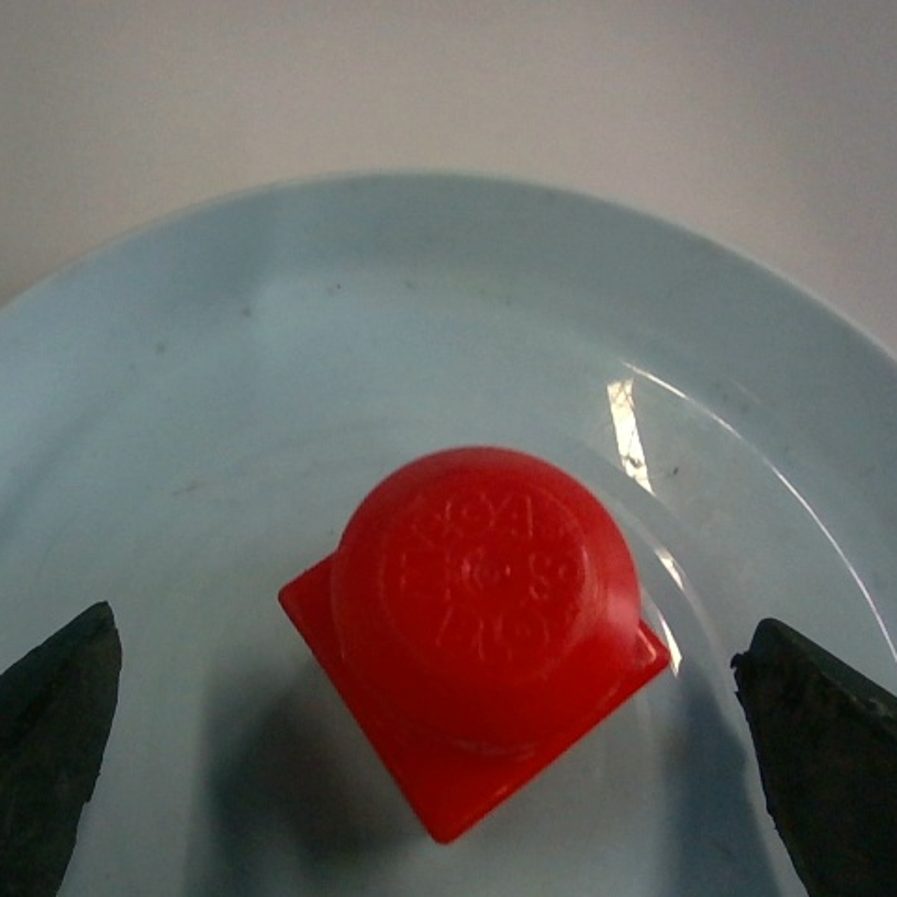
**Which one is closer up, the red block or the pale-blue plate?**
The red block.

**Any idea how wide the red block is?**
0.036 m.

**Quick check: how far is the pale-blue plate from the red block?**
0.082 m.

